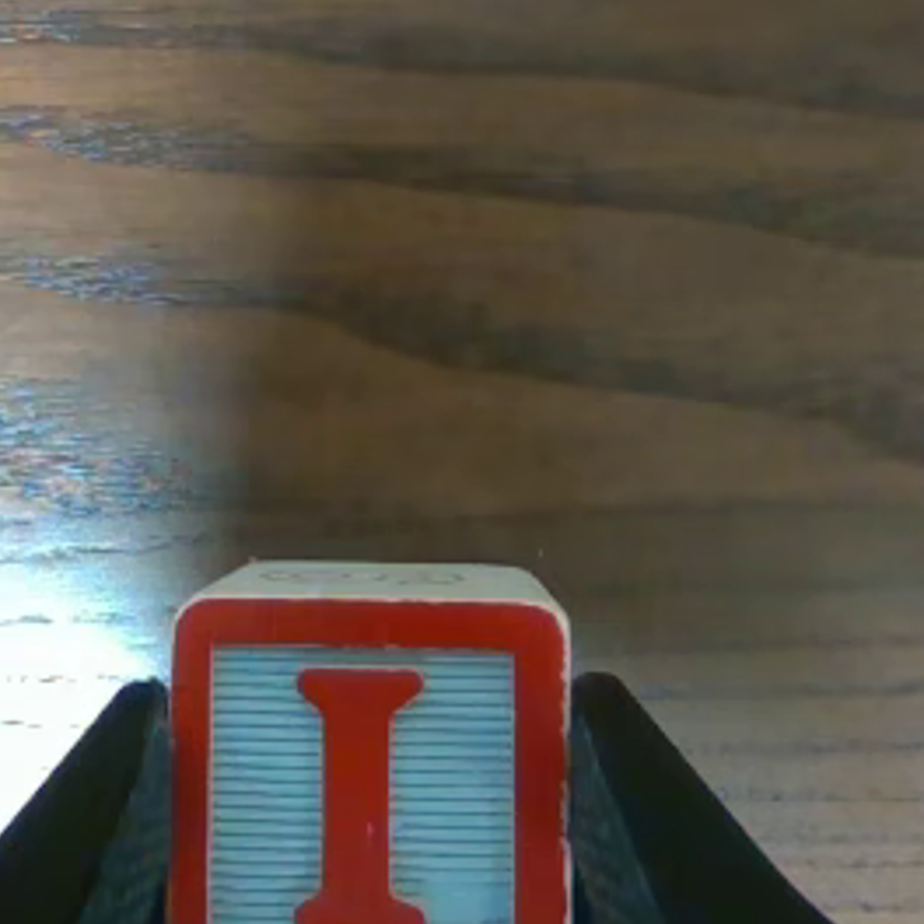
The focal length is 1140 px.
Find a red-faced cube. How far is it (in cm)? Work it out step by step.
Position in the image: (372, 677)
Endpoints: (176, 777), (565, 777)
Size in the image = 565 - 176 = 389 px
Real size ≈ 2.8 cm
Distance = focal length × real size / size in the image = 1140 × 2.8 / 389 = 8.2 cm
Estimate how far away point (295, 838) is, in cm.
8.3
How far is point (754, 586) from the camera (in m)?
0.114
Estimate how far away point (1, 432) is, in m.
0.115
